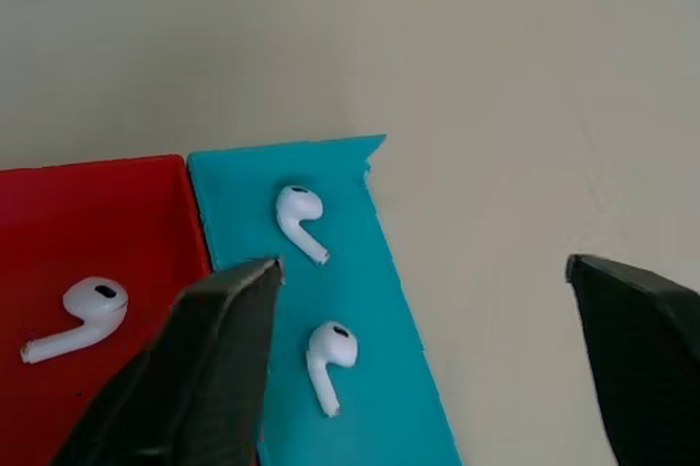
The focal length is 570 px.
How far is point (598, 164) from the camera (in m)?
0.323
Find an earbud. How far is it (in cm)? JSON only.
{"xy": [97, 299], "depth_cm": 18.1}
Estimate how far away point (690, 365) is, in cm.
6.5
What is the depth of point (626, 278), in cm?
8.3
